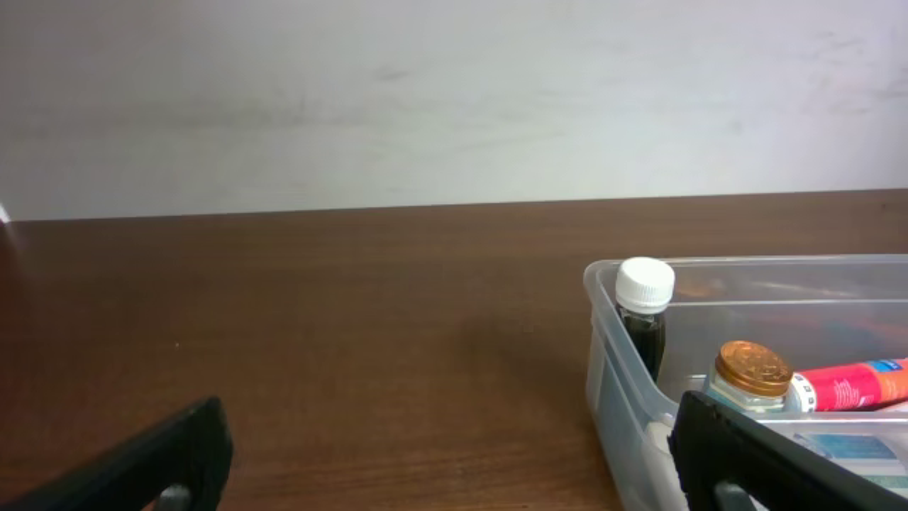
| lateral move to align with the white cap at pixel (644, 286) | Right: 10.4 centimetres |
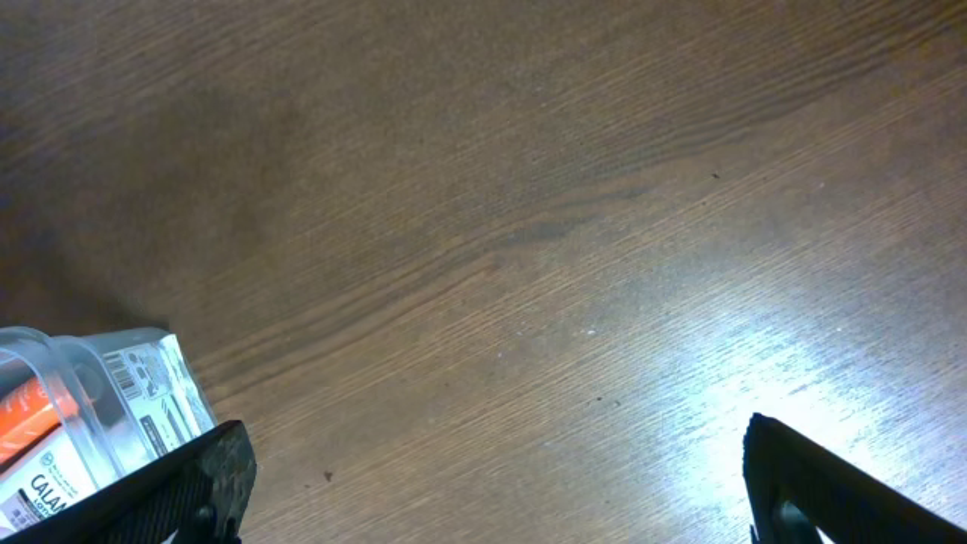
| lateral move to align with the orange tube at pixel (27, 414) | Left: 23.2 centimetres |
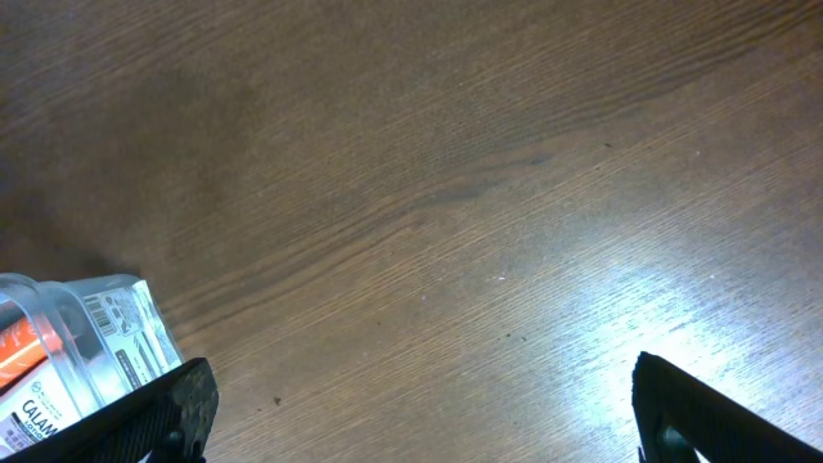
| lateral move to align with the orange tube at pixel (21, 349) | Left: 23.1 centimetres |
